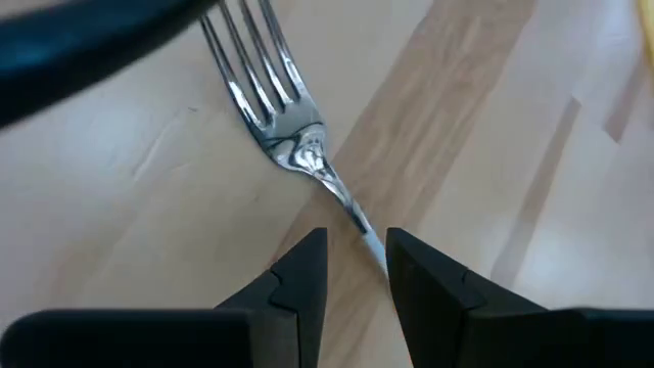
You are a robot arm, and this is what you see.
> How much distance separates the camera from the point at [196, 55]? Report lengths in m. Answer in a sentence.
In camera coordinates, the point at [196, 55] has a depth of 0.122 m.
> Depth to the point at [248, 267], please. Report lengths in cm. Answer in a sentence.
Relative to the camera, the point at [248, 267] sits at a depth of 12.3 cm.
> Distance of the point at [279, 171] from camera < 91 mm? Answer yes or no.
No.
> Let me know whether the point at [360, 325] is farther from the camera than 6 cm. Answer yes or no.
Yes.
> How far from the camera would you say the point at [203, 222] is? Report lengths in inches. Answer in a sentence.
The point at [203, 222] sits 4.7 in from the camera.
